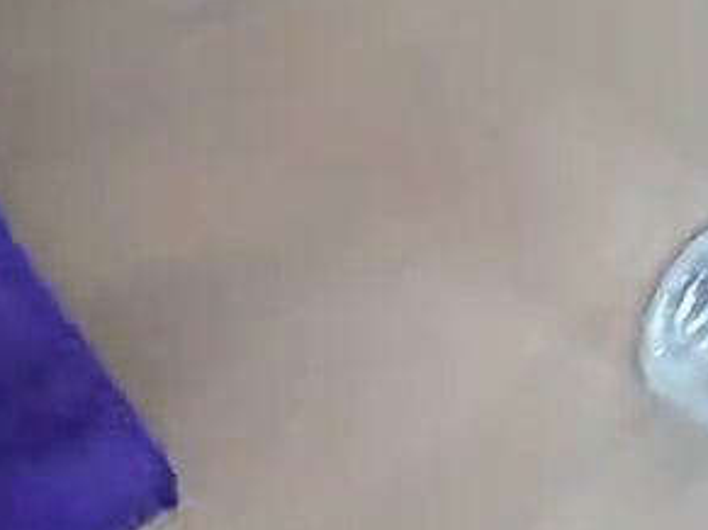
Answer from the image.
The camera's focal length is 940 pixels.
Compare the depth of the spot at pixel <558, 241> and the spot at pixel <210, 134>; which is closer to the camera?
The spot at pixel <210, 134>.
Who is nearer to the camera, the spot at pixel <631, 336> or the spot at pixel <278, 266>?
The spot at pixel <278, 266>.
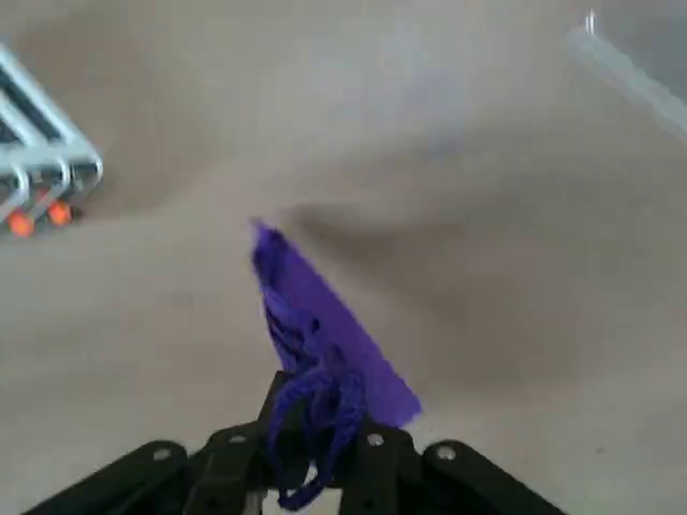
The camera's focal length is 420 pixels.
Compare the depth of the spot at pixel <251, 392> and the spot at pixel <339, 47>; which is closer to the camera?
The spot at pixel <339, 47>.
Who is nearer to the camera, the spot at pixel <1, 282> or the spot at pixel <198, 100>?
The spot at pixel <198, 100>.
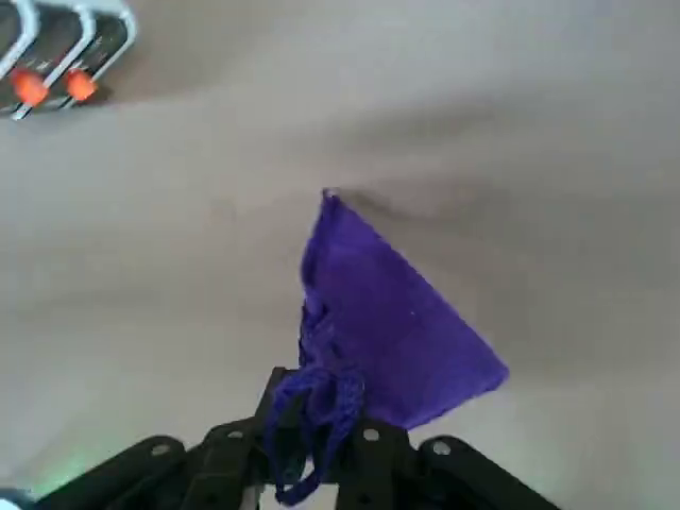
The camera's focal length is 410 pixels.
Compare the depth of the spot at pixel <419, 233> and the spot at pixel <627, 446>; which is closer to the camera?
The spot at pixel <419, 233>.
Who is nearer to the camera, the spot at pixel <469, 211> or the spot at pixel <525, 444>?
The spot at pixel <469, 211>.
